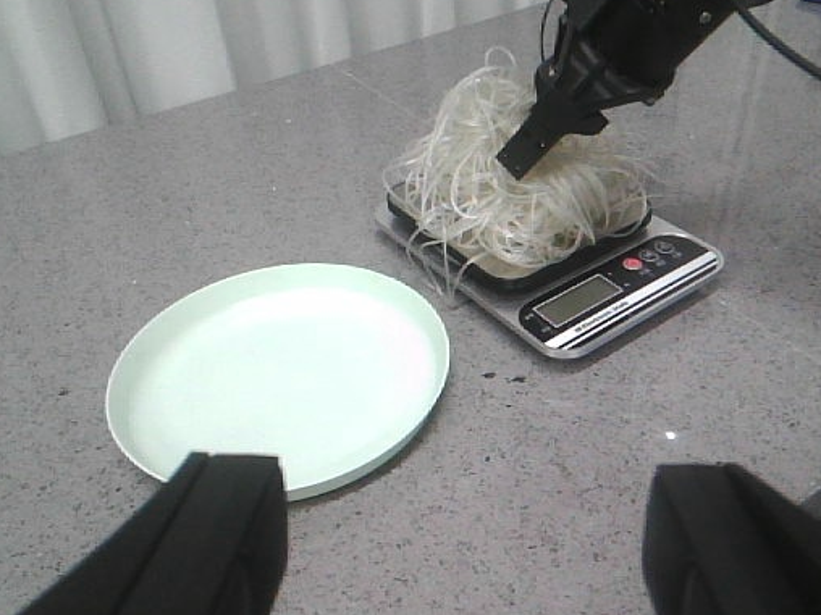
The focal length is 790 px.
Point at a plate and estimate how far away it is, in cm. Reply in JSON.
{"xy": [312, 363], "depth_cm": 45.5}
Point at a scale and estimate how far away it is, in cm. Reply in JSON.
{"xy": [566, 307], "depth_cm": 46.1}
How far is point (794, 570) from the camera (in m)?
0.09
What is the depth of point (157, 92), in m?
0.75
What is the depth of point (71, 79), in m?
0.69
